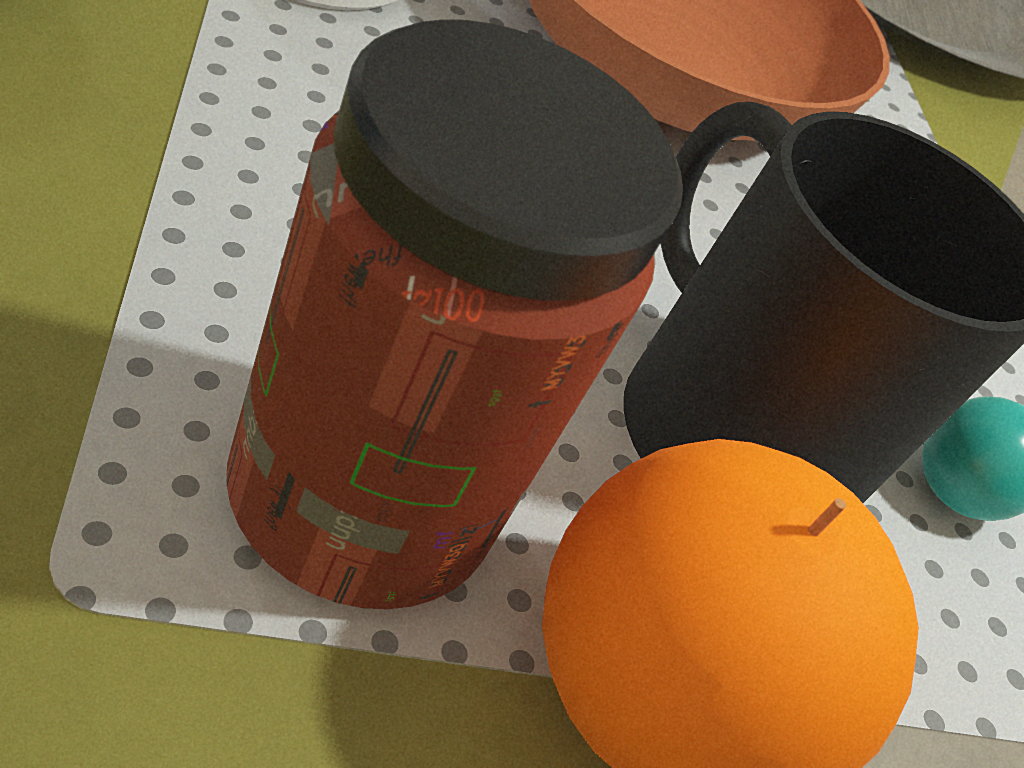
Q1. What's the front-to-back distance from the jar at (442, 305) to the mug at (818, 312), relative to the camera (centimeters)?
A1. 7.9

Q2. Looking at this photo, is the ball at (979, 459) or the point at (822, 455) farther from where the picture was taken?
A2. ball at (979, 459)

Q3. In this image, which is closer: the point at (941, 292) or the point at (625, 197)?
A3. point at (625, 197)

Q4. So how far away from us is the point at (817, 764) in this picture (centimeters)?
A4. 21.9

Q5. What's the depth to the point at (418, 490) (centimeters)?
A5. 22.6

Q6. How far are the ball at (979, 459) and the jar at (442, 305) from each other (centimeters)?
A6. 21.8

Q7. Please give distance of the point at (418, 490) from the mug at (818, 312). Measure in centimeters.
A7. 11.0

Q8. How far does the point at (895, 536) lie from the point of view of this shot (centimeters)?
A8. 34.8

